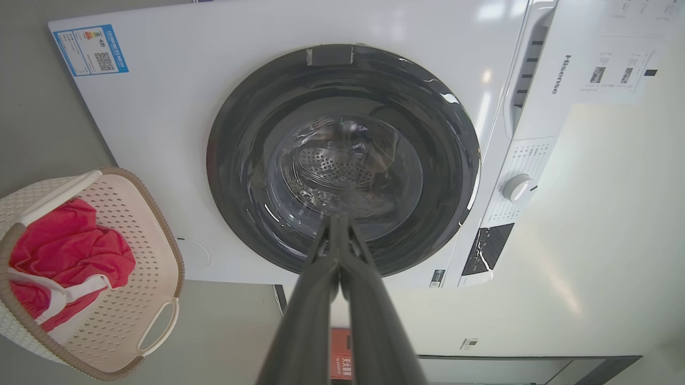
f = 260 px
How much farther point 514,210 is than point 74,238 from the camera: 106 millimetres.
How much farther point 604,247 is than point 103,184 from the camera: 365 millimetres.
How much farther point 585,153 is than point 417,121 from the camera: 193 millimetres.
